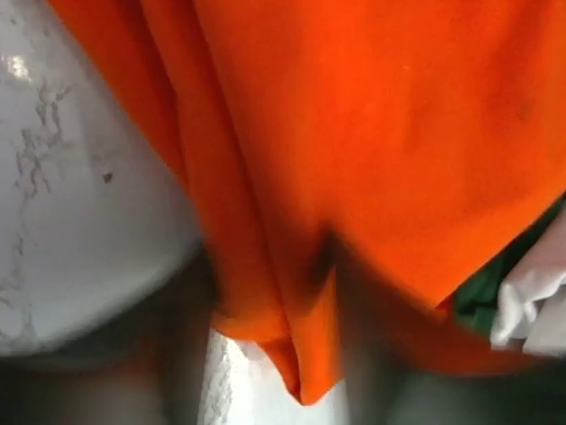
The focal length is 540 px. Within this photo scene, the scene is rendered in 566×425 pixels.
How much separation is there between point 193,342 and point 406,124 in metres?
0.081

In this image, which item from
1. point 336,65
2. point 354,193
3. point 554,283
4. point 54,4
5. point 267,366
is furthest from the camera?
point 554,283

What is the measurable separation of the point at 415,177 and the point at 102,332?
10.1 centimetres

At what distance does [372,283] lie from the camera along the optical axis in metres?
0.106

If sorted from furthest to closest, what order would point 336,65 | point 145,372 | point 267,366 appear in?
point 267,366, point 336,65, point 145,372

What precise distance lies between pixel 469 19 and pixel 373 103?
40 millimetres

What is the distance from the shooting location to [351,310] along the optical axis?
4.20 inches

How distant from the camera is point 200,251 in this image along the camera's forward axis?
128 millimetres

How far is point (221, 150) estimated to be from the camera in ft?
0.380

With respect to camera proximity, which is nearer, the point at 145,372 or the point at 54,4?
the point at 145,372

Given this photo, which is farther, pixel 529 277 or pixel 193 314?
pixel 529 277

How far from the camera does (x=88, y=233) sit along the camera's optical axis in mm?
126

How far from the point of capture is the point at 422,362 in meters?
0.065

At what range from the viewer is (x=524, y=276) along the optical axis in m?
0.240

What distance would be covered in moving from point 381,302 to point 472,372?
53 mm

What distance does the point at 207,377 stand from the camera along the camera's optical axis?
13.3 centimetres

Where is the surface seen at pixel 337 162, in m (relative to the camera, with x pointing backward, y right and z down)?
(-0.134, 0.014, -0.013)

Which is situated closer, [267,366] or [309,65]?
[309,65]

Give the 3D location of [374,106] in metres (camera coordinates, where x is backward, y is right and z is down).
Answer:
(-0.136, 0.023, -0.027)

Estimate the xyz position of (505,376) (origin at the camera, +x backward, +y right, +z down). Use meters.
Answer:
(-0.043, 0.017, 0.013)

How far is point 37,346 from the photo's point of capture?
0.128 metres

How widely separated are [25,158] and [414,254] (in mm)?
114

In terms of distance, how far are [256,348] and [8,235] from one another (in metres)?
0.096
